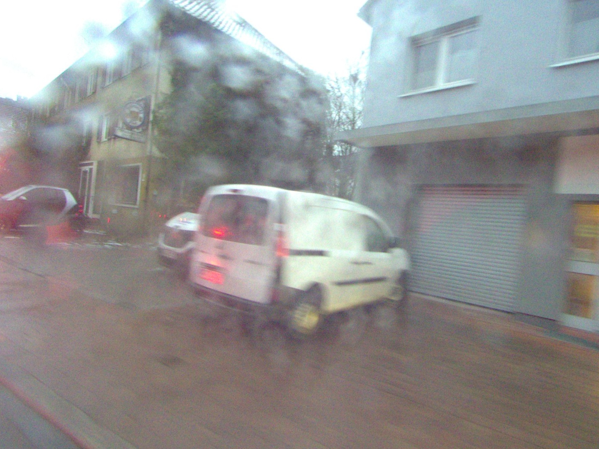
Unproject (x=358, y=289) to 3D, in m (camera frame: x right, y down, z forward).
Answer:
(0.87, 0.91, 5.33)

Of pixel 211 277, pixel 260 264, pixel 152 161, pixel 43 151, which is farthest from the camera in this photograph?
pixel 43 151

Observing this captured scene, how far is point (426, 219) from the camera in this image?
7992 millimetres

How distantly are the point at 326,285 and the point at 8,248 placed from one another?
331 inches

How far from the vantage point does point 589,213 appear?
5.77 meters

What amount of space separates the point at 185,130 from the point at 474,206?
10.3 metres

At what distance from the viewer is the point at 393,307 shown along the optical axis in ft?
21.2

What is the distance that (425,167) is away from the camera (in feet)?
25.1

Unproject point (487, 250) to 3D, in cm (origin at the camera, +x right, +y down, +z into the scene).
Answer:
(367, 49, 702)

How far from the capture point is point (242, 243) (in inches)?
173

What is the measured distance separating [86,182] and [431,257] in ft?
56.1

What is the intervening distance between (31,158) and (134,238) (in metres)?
7.65

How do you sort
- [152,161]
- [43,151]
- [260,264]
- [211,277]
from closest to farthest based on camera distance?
[260,264] → [211,277] → [152,161] → [43,151]

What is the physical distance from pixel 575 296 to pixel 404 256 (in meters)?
2.80

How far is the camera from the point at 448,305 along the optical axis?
7034mm

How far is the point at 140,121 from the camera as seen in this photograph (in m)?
13.3

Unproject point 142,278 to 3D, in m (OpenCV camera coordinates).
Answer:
(-2.93, 0.99, 7.03)

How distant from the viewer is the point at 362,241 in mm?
5330

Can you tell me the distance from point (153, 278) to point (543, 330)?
6.88 metres

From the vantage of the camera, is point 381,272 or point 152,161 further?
point 152,161

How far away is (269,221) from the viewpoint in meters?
4.15

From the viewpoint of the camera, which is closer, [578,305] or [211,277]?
[211,277]

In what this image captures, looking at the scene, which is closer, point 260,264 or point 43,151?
point 260,264
